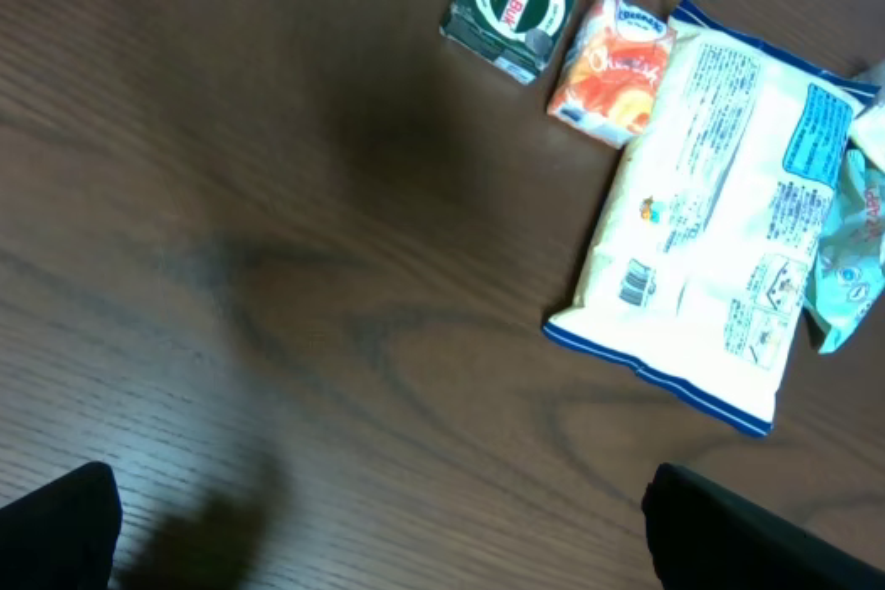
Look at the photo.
What's the remaining forward stroke to the teal pouch? Reply in plain English.
Answer: I'd say 24.7 centimeters.
Would you say the teal pouch is left or right of the gripper? Reply in plain English.
Answer: From what I can see, right.
